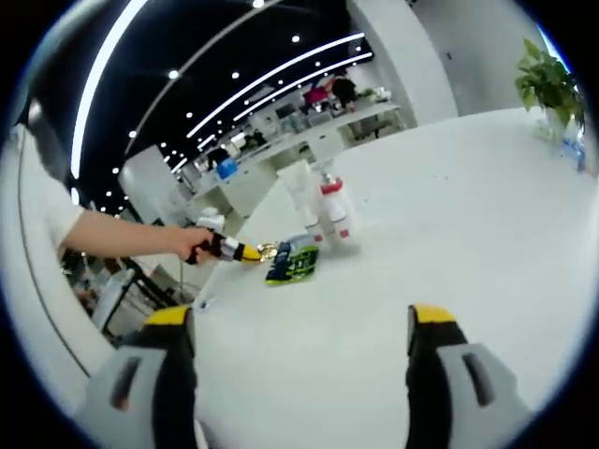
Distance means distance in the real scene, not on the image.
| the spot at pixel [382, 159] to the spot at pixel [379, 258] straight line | 19 inches. |
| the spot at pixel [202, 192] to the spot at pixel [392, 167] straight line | 131 inches. |
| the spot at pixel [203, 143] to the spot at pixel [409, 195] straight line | 224 inches. |
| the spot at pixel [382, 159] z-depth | 26 inches. |
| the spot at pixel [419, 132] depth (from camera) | 28 inches. |
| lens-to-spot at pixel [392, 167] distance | 22 inches. |
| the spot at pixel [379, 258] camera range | 12 inches. |
